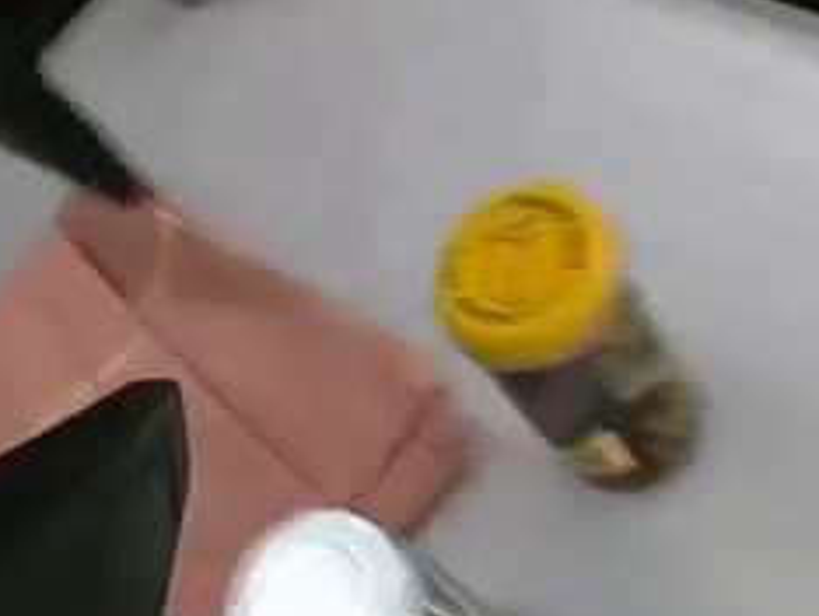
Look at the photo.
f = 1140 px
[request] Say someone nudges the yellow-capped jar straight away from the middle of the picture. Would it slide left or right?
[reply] Right.
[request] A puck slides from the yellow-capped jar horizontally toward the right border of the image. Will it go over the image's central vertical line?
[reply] No.
